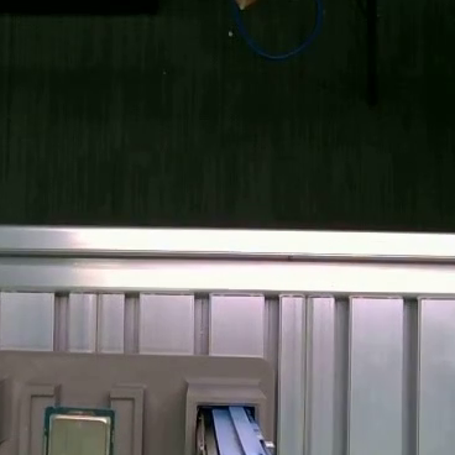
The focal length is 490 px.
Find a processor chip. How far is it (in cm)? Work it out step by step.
Pixel: (78, 434)
Endpoints: (45, 442), (112, 443)
Apparent size = √((112 - 45)² + (443 - 442)²) = 67 px
Physical size ≈ 3.5 cm
Distance = focal length · physical size / apparent size = 490 · 3.5 / 67 = 25.6 cm
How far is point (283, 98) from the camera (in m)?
1.11
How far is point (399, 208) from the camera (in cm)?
110.9
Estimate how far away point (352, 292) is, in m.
0.28
